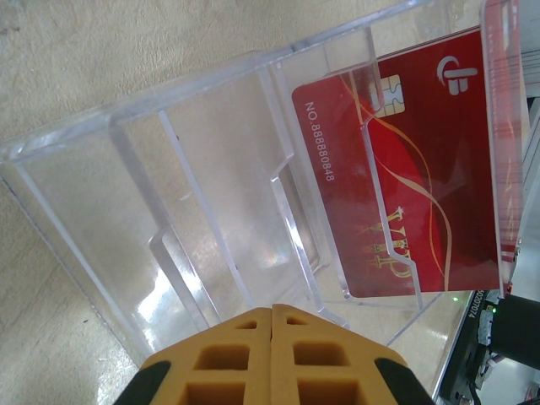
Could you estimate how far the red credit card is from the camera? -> 93 mm
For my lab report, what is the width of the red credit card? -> 52 mm
